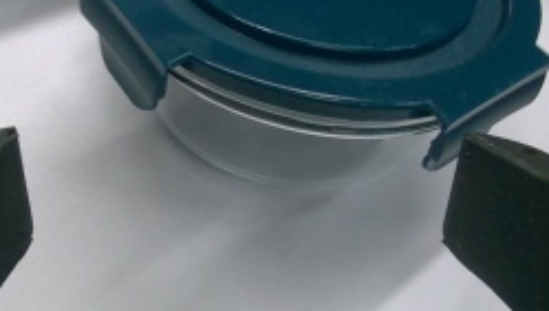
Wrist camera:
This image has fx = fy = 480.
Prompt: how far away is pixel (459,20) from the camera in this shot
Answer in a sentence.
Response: Pixel (459,20) is at a depth of 0.158 metres.

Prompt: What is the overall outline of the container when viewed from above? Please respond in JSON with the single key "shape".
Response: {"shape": "round"}

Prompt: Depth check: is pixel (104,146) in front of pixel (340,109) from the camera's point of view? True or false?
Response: False

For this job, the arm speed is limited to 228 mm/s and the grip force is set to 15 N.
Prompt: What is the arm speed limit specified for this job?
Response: 228 mm/s

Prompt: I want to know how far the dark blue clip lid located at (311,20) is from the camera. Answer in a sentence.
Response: The z-distance from the camera to the dark blue clip lid located at (311,20) is 0.143 metres.

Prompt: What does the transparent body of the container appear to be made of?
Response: It appears to be made of clear glass or clear plastic.

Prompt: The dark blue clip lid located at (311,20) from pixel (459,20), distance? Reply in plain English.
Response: Straight-line distance, the dark blue clip lid located at (311,20) to pixel (459,20): 0.048 metres.

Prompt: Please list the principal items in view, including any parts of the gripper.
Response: A lidded container and two gripper fingers

